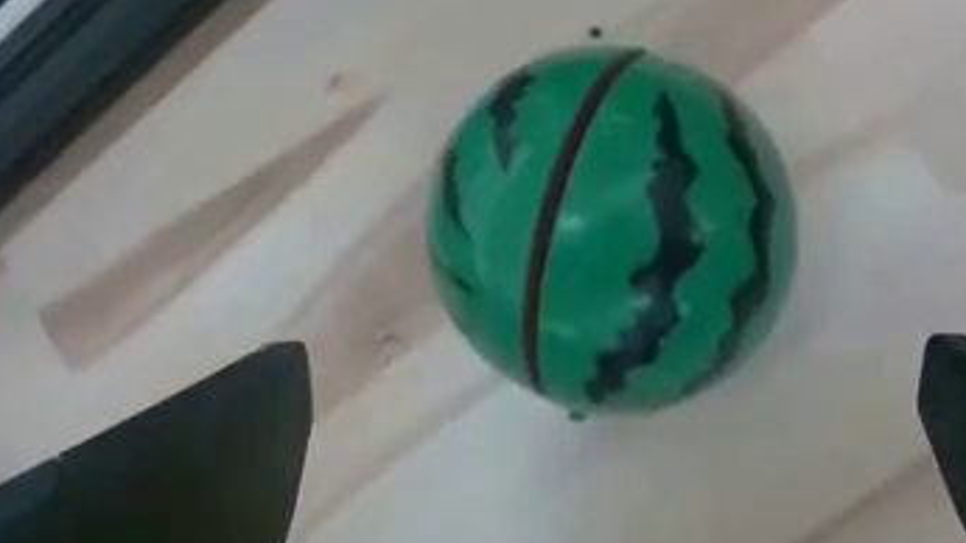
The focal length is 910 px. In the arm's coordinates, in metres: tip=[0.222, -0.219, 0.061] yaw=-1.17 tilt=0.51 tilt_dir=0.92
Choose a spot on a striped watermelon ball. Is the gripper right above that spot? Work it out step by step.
Striped watermelon ball: pixel (611, 230)
Spot straight below the gripper: (648, 354)
Offset right in the picture ≈ -0.004 m
Offset up in the picture ≈ 0.018 m
Picture right, in the arm's axes = (cos(yaw), sin(yaw)) = (cos(-1.17), sin(-1.17)) = (0.390, -0.921)
Picture up, in the arm's axes = (-sin(yaw), cos(yaw)) = (0.921, 0.390)
Move = offset right × picture right + offset up × picture up = -0.004 × (0.390, -0.921) + 0.018 × (0.921, 0.390) = (0.015, 0.011) m
Target = tip + move = (0.222, -0.219) + (0.015, 0.011) = (0.237, -0.208) m
Length of the move = √(0.015² + 0.011²) = 0.019 m
Lined up (within 0.02 m)? 0.019 < 0.02, so yes
